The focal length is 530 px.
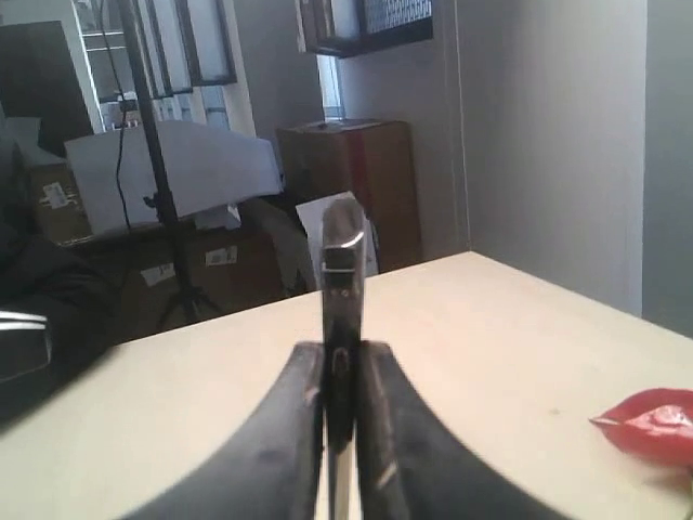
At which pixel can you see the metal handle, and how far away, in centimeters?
[342, 265], 10.0 centimeters

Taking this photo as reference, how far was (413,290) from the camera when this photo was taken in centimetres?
76.0

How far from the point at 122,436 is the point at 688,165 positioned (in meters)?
0.887

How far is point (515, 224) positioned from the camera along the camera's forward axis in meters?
1.333

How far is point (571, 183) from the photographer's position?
1120mm

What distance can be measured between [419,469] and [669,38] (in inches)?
38.59

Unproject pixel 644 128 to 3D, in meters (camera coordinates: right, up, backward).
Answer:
(0.511, 0.190, -0.921)

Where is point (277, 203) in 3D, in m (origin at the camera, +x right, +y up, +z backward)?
(-0.229, 0.124, -1.799)

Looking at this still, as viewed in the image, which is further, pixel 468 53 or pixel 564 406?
pixel 468 53

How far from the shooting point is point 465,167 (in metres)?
1.500

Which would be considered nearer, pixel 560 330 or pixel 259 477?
pixel 259 477

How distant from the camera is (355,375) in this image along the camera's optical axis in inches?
3.95

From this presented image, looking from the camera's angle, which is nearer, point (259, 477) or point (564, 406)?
point (259, 477)

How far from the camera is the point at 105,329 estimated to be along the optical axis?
70.6cm

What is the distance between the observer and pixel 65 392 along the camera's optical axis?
627mm

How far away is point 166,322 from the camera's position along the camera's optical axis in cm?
153.5

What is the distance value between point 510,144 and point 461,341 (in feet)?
2.661

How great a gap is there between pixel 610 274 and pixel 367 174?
0.875m
